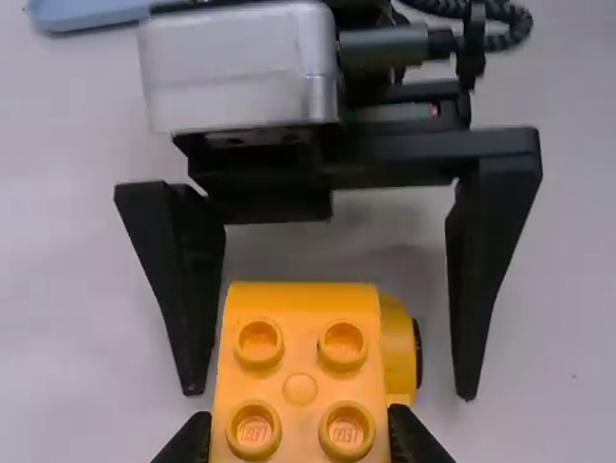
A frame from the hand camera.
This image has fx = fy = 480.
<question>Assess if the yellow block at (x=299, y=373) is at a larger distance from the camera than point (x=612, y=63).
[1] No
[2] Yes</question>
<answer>[1] No</answer>
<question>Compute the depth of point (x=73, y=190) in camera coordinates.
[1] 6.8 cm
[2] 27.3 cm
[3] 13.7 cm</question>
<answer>[2] 27.3 cm</answer>
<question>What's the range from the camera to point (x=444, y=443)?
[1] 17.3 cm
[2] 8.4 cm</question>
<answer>[1] 17.3 cm</answer>
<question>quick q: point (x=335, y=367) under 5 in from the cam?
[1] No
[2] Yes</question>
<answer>[2] Yes</answer>
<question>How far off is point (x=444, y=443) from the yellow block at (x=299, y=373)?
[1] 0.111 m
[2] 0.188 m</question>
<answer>[1] 0.111 m</answer>
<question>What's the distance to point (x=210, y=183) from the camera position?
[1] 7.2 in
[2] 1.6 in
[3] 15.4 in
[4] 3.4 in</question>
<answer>[1] 7.2 in</answer>
